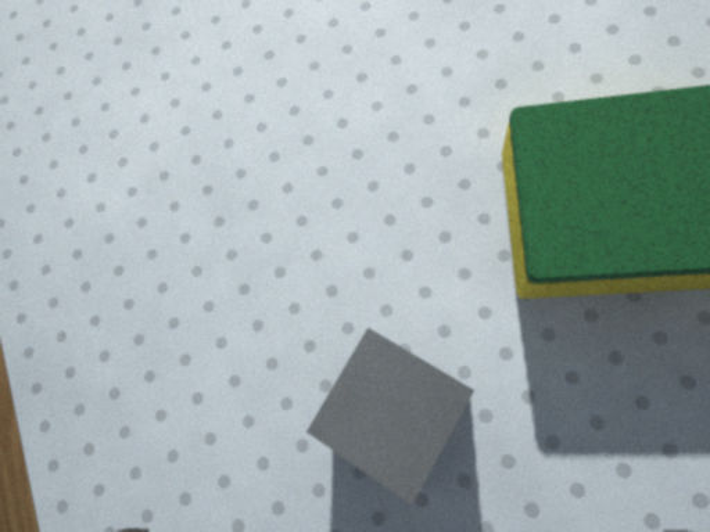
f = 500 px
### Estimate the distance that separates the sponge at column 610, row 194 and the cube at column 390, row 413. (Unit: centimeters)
10.0

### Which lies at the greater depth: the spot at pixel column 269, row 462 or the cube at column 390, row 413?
spot at pixel column 269, row 462

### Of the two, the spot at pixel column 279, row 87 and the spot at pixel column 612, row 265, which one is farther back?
spot at pixel column 279, row 87

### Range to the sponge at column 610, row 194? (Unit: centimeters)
16.4

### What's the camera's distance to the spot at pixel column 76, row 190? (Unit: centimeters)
24.4

